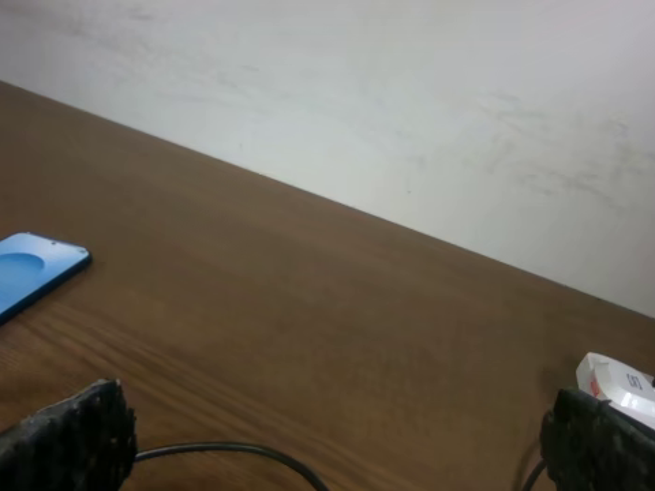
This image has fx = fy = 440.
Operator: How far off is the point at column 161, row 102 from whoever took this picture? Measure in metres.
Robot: That's 0.697 m.
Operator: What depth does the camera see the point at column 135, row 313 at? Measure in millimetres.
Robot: The point at column 135, row 313 sits about 363 mm away.
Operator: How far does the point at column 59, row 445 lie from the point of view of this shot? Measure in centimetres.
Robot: It's about 7.4 cm away.
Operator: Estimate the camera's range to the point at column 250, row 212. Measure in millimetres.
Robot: Around 570 mm.
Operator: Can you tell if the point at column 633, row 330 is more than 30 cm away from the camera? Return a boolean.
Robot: true
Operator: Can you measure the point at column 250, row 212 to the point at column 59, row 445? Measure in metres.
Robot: Looks like 0.504 m.
